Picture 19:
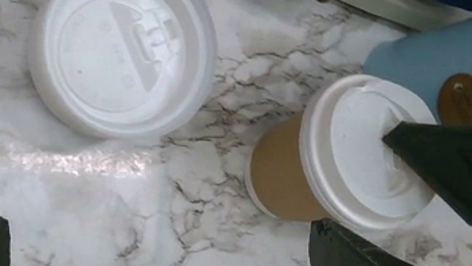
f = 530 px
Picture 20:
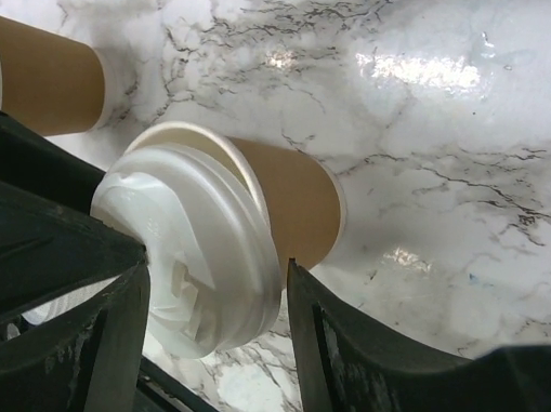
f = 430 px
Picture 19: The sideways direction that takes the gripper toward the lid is right.
